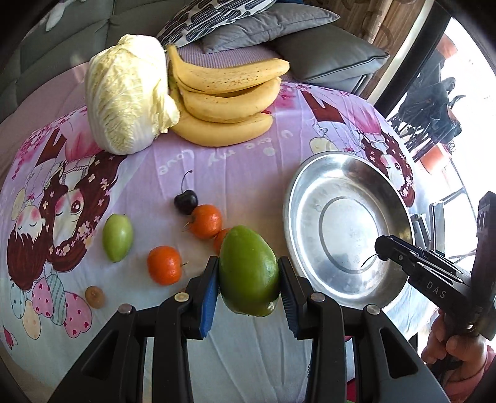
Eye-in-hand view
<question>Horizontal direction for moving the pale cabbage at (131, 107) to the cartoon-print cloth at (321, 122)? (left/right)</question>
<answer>Right.</answer>
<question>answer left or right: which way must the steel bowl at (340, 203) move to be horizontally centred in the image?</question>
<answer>Left.</answer>
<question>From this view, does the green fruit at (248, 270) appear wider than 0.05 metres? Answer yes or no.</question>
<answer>No.</answer>
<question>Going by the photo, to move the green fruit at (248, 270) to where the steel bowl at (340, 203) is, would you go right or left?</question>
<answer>Right.</answer>
